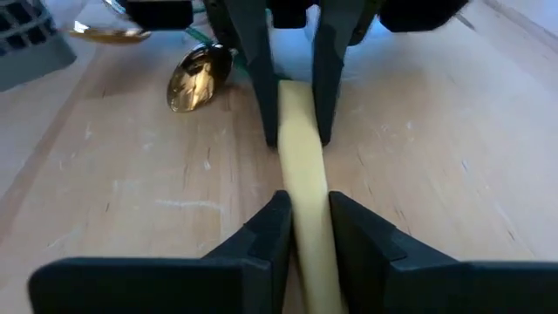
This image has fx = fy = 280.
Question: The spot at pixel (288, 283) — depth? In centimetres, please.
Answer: 8.6 centimetres

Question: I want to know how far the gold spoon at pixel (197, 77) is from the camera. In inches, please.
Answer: 5.8 inches

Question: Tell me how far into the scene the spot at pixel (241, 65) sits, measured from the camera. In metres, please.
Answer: 0.155 metres

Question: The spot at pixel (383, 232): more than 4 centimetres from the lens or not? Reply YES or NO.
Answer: YES

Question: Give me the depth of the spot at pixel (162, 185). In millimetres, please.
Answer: 109 millimetres

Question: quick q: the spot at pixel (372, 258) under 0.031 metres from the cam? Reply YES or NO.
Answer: NO

